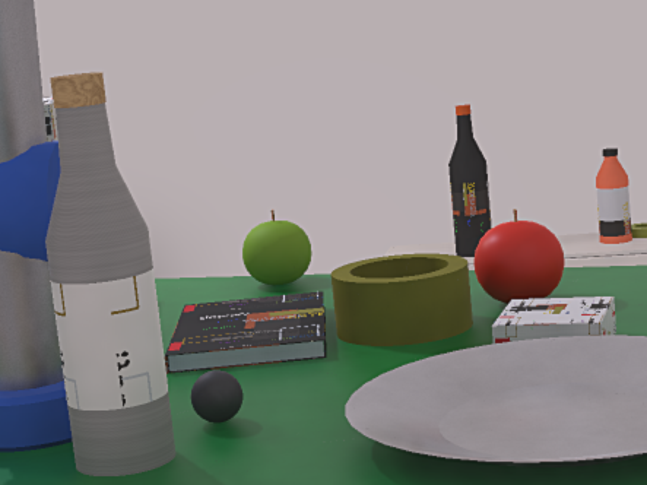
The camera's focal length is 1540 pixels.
> which one closer to camera, the book located at (x=249, y=332) or the plate located at (x=567, y=399)? Use a full sentence.
Between the book located at (x=249, y=332) and the plate located at (x=567, y=399), the lens is nearest to the plate.
> which one closer to camera, the ball located at (x=216, y=396) or the point at (x=181, y=339)? Use a full sentence.
Between the ball located at (x=216, y=396) and the point at (x=181, y=339), the lens is nearest to the ball located at (x=216, y=396).
> which one closer to camera, the point at (x=16, y=417) or the point at (x=433, y=275)? Use a full sentence.
Between the point at (x=16, y=417) and the point at (x=433, y=275), the lens is nearest to the point at (x=16, y=417).
> Using depth, how far is the ball located at (x=216, y=396) from the point at (x=194, y=395)? Use a full sentence.
The straight-line distance between the ball located at (x=216, y=396) and the point at (x=194, y=395) is 16 mm.
> Give me the range from the camera to the point at (x=194, y=395). Use a full sentence.
The point at (x=194, y=395) lies at roughly 973 mm from the camera.
> I need to know if the point at (x=634, y=345) is closer than 2000 mm to the camera.
yes
> In this picture, how far from the camera is the point at (x=389, y=411)? Use a full sentence.
By my estimate, the point at (x=389, y=411) is 923 mm from the camera.
> How far off is the point at (x=29, y=475) from whoever took this picture? Use a full sentence.
The z-distance from the camera to the point at (x=29, y=475) is 914 mm.
